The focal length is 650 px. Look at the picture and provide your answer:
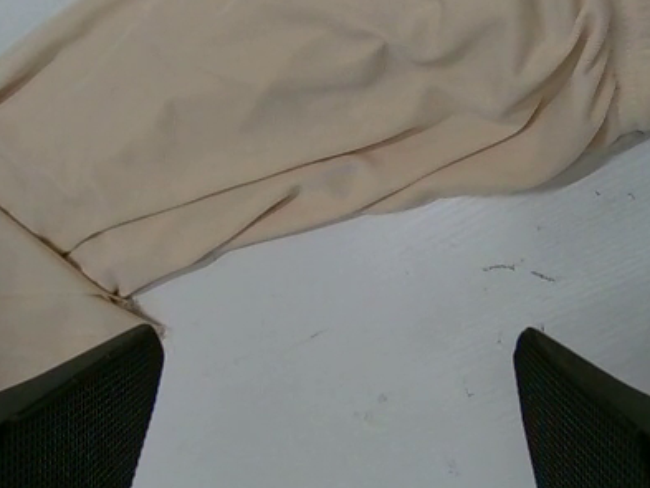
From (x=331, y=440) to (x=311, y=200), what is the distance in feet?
0.473

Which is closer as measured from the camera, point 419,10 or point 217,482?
point 419,10

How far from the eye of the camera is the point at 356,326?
14.14 inches

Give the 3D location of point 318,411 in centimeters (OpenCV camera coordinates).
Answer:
(-0.4, 9.9, 38.2)

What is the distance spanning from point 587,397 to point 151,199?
32.8cm

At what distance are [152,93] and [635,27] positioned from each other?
0.252 meters

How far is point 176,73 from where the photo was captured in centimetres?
36.3

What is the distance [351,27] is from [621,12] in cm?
11.7

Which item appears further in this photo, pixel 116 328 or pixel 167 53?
pixel 116 328

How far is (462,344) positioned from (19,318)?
12.43 inches

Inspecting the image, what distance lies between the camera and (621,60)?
24.9cm

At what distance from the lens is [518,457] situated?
1.079 ft

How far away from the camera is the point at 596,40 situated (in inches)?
9.45

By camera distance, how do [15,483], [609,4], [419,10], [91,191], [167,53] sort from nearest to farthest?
[15,483]
[609,4]
[419,10]
[167,53]
[91,191]

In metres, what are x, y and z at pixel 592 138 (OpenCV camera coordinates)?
(0.109, -0.043, 0.258)

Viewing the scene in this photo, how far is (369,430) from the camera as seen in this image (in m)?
0.368

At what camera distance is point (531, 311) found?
0.312 m

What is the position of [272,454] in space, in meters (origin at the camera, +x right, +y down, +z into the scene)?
(-0.033, 0.132, 0.404)

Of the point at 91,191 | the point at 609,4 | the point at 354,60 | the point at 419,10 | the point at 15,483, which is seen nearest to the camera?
the point at 15,483

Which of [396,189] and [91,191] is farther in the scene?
[91,191]

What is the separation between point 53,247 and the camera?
1.445 ft

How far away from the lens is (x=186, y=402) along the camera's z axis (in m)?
0.428

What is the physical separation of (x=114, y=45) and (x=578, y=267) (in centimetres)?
29.3
